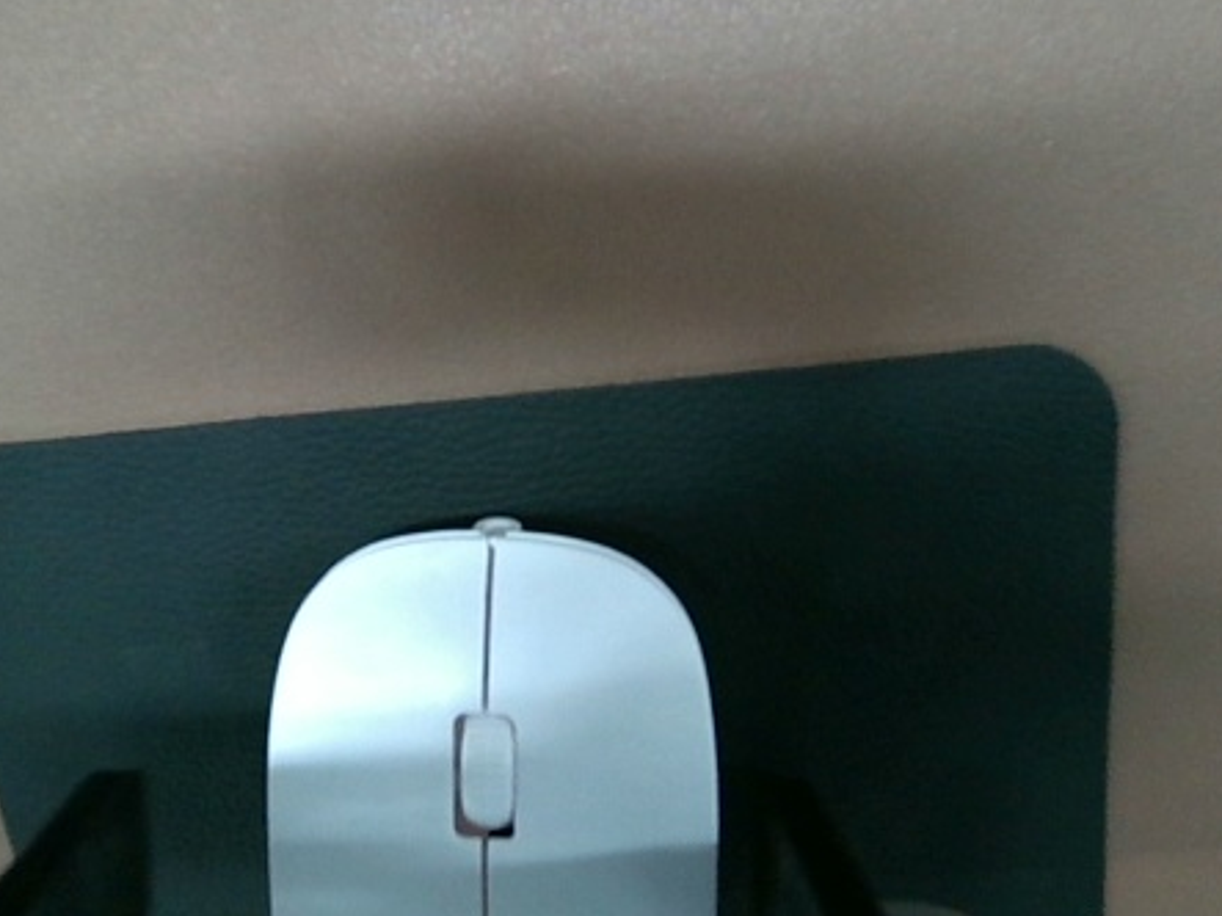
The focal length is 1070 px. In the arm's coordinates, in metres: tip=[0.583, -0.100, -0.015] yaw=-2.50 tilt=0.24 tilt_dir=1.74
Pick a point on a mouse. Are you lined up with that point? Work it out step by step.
Mouse: pixel (495, 762)
Spot straight below the gripper: (451, 805)
Gap right in the picture ≈ 0.010 m
Gap up in the picture ≈ 0.024 m
Picture right, in the arm's axes = (cos(yaw), sin(yaw)) = (cos(-2.50), sin(-2.50)) = (-0.801, -0.598)
Picture up, in the arm's axes = (-sin(yaw), cos(yaw)) = (0.598, -0.801)
Move = gap right · picture right + gap up · picture up = 0.010 · (-0.801, -0.598) + 0.024 · (0.598, -0.801) = (0.006, -0.025) m
Target = tip + move = (0.583, -0.100) + (0.006, -0.025) = (0.589, -0.125) m
Distance to move = √(0.006² + (-0.025)²) = 0.026 m
Lined up (within 0.02 m)? 0.026 ≥ 0.02, so no
